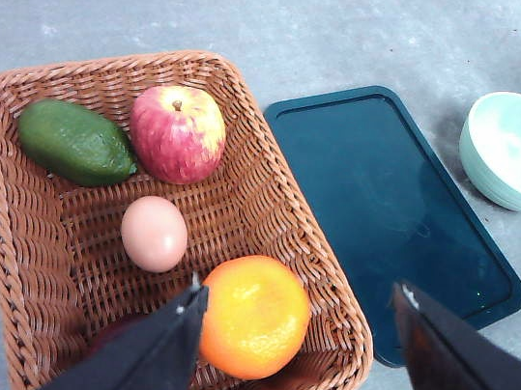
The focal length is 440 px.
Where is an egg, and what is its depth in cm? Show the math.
Position in the image: (153, 230)
Endpoints: (154, 196), (154, 271)
Size in the image = 271 − 196 = 75 px
Actual size ≈ 5.5 cm
Depth = focal length × actual size ÷ size in the image = 440 × 5.5 ÷ 75 = 32.3 cm
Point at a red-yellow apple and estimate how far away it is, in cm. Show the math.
Position in the image: (177, 121)
Endpoints: (177, 86), (177, 182)
Size in the image = 182 − 86 = 96 px
Actual size ≈ 7.5 cm
Depth = focal length × actual size ÷ size in the image = 440 × 7.5 ÷ 96 = 34.4 cm
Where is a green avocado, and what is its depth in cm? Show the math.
Position in the image: (67, 138)
Endpoints: (62, 176), (92, 112)
Size in the image = √((92 − 62)² + (176 − 112)²) = 71 px
Actual size ≈ 5.2 cm
Depth = focal length × actual size ÷ size in the image = 440 × 5.2 ÷ 71 = 32.2 cm
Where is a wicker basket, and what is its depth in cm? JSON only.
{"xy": [67, 280], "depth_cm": 30.3}
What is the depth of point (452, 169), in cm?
47.3
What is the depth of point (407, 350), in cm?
11.4
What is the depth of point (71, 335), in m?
0.281
